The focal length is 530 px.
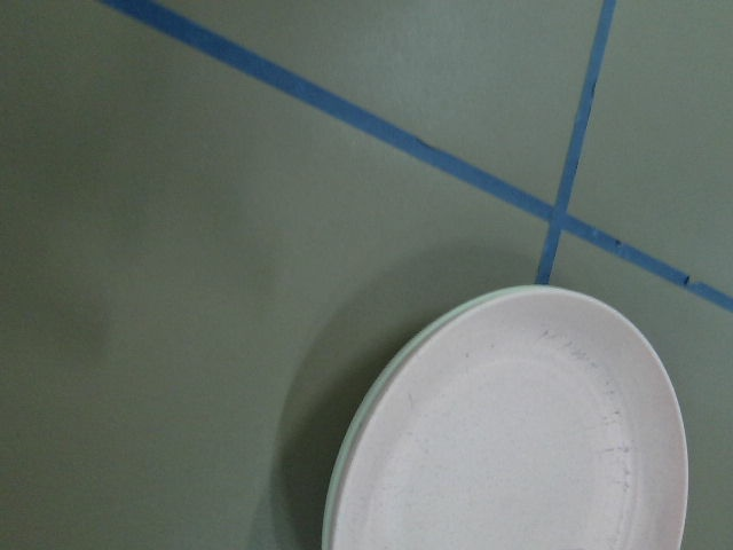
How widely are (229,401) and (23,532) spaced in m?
0.089

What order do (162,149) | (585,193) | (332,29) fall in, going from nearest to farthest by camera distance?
(162,149) → (332,29) → (585,193)

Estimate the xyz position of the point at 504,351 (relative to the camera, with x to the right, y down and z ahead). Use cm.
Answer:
(7.0, 3.7, 27.3)

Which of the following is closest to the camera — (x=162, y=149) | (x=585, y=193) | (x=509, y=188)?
(x=162, y=149)

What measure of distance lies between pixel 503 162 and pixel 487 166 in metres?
0.011

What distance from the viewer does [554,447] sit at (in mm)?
293

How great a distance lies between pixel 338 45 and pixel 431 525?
0.234 m

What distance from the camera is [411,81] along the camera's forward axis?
26.6 cm

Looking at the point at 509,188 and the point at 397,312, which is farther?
the point at 509,188

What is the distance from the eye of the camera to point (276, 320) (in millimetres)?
240

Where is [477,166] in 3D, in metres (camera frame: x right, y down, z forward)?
(0.058, -0.059, 0.283)

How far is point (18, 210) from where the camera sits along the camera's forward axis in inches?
7.86

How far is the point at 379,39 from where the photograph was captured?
258mm

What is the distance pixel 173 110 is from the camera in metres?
0.220

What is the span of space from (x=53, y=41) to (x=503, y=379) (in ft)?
0.818

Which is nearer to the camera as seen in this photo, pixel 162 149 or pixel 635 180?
pixel 162 149

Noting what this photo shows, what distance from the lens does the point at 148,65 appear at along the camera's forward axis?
21.6 cm

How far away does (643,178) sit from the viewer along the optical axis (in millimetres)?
337

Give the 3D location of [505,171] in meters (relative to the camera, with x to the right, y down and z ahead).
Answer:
(0.076, -0.058, 0.291)

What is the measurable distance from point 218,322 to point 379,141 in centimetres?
11.5

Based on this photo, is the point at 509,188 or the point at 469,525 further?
the point at 509,188

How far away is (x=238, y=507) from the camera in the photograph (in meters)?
0.235

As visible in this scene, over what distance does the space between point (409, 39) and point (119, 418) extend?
0.718ft
